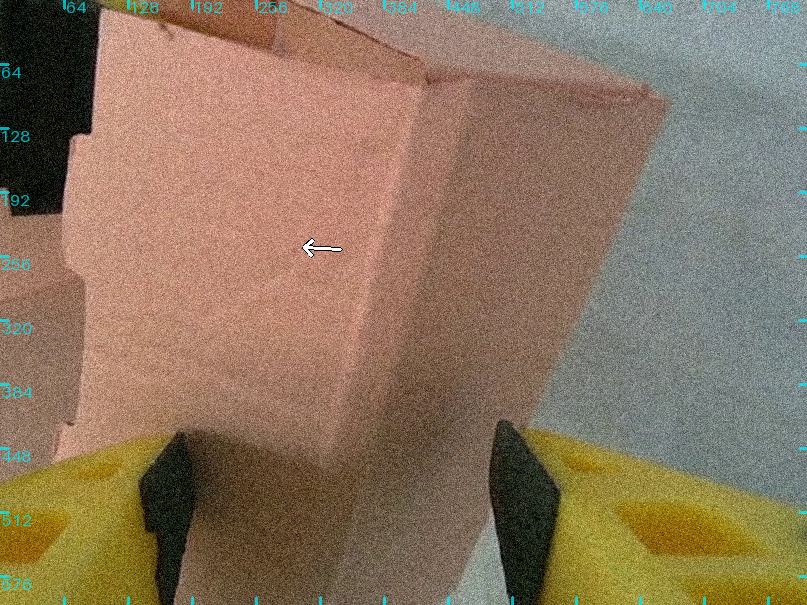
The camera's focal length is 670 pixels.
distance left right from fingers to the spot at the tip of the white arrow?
0.2 inches left

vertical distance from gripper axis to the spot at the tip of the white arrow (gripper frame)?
1.3 inches up

